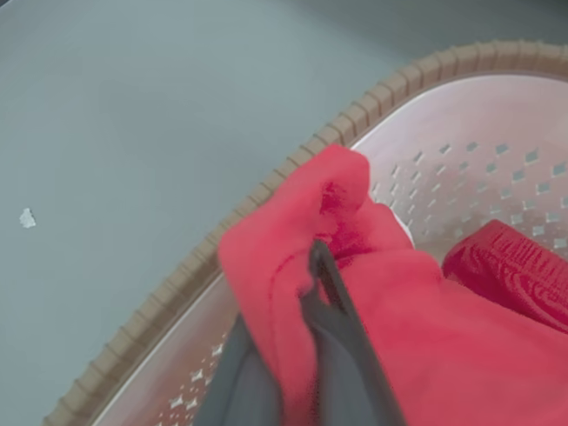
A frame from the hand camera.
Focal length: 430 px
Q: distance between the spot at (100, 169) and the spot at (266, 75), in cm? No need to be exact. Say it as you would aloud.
sixteen centimetres
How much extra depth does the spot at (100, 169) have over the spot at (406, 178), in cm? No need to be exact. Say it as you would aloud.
fifteen centimetres
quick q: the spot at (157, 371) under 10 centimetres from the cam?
no
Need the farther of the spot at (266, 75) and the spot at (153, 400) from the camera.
the spot at (266, 75)
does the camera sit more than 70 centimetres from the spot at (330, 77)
no
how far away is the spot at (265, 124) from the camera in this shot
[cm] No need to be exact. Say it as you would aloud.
thirty-five centimetres
